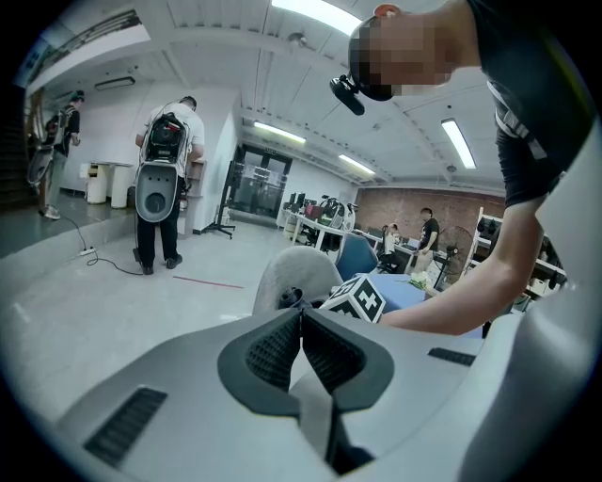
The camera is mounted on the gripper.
| farther from lens, the spot at pixel [404, 164] or the spot at pixel [314, 156] | the spot at pixel [314, 156] |
| the spot at pixel [402, 195] depth from viewpoint | 13.2ft |
| camera-to-spot at pixel [180, 268] distance | 4.3ft |
| the spot at pixel [394, 159] compared to the spot at pixel [243, 290], nearer | the spot at pixel [243, 290] |
| depth at the spot at pixel [185, 271] | 4.3ft |
| distance the spot at pixel [404, 164] to the spot at pixel [185, 271] | 17.4ft |
